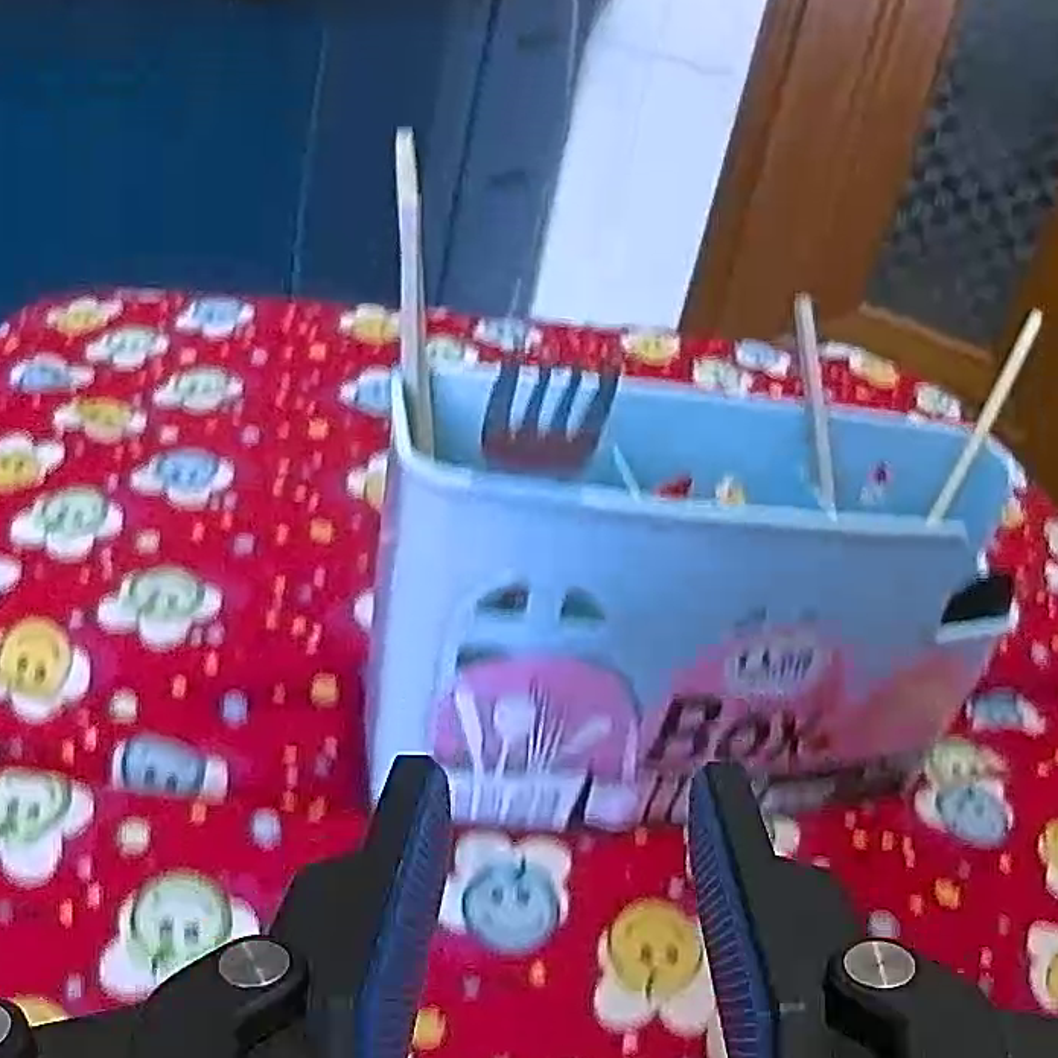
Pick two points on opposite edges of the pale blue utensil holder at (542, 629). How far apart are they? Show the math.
True span ≈ 12.5 cm
Edge pixels: (671, 818), (713, 392)
Apparent span = √((713 - 671)² + (818 - 392)²) = 428 px
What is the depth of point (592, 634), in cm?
22.4
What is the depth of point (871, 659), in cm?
25.2
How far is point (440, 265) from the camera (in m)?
1.366
